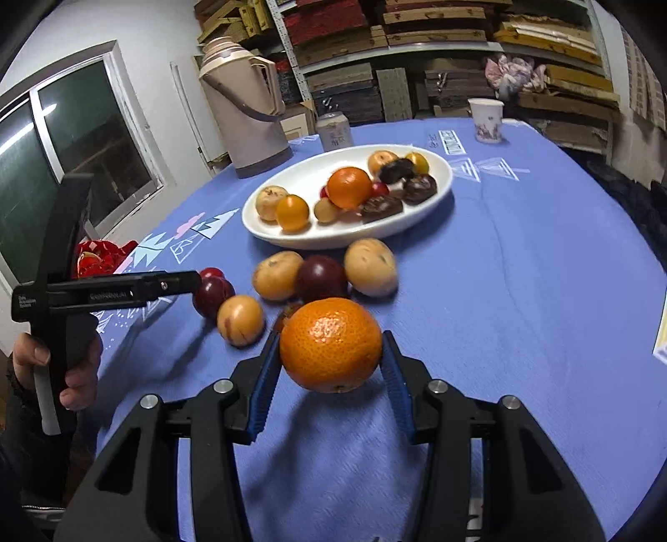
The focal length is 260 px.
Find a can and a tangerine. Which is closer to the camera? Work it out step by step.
Can: pixel (335, 133), depth ≈ 44.1 cm
Tangerine: pixel (331, 345), depth ≈ 9.9 cm
Depths: 9.9 < 44.1
Closer to the camera: tangerine
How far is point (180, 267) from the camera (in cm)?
32.6
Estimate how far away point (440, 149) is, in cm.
39.1
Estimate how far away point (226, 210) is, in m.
0.434
